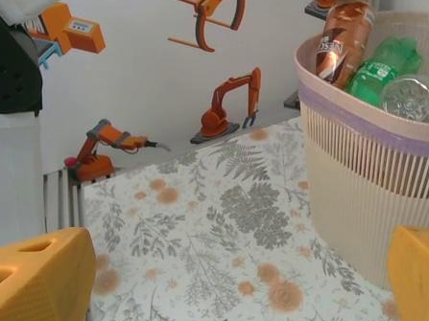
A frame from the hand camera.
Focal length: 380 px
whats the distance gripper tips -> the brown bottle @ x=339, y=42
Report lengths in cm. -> 39.5 cm
